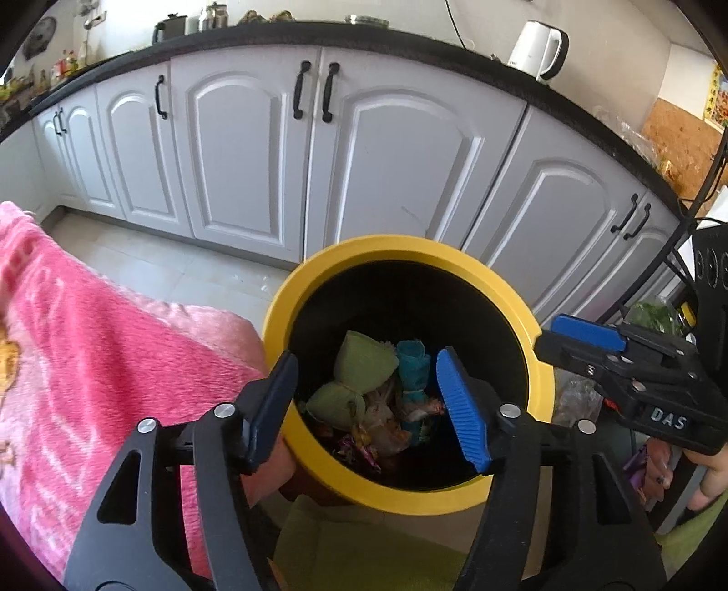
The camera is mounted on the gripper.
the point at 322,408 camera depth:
33.9 centimeters
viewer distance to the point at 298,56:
38.1 centimeters
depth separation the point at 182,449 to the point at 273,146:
47.9 centimeters
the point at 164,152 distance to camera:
57.0 centimeters
